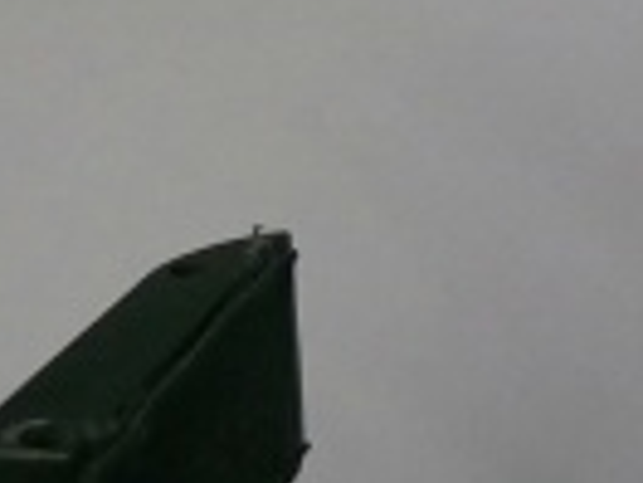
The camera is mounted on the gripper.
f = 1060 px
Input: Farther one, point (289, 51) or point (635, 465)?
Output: point (289, 51)
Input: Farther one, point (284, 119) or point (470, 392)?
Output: point (284, 119)
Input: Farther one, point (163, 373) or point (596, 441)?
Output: point (596, 441)
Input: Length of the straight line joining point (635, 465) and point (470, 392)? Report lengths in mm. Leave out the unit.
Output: 31
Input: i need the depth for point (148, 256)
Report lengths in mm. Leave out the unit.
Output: 216
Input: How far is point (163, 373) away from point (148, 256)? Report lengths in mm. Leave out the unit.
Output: 139
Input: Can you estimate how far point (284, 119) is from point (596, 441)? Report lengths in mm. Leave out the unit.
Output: 95
